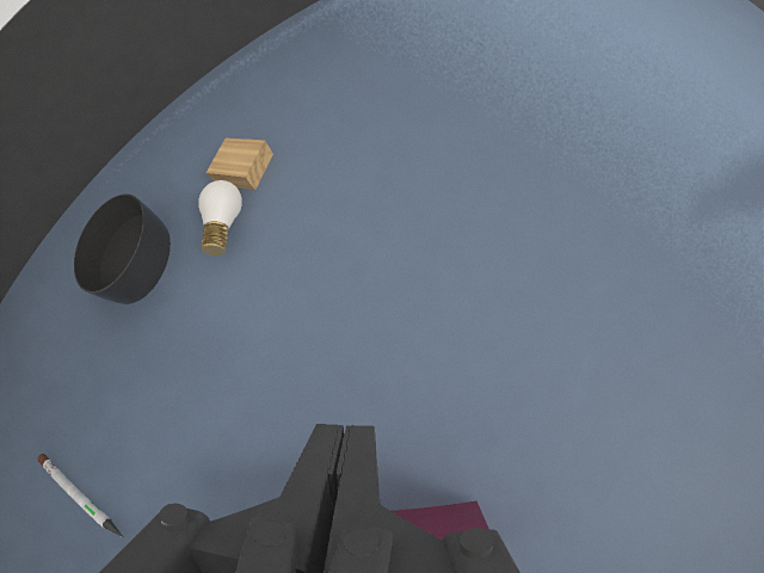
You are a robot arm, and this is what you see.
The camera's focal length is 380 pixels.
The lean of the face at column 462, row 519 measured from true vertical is 0°.
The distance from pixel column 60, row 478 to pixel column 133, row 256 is 19 centimetres.
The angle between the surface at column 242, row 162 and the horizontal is 0°.
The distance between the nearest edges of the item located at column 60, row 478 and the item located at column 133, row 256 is 15 centimetres.
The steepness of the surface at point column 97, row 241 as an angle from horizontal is 87°.
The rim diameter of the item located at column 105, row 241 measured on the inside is 8 centimetres.
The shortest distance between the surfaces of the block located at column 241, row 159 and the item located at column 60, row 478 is 26 centimetres.
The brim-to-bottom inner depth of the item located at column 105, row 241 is 3 centimetres.
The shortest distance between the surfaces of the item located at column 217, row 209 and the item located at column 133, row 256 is 4 centimetres.
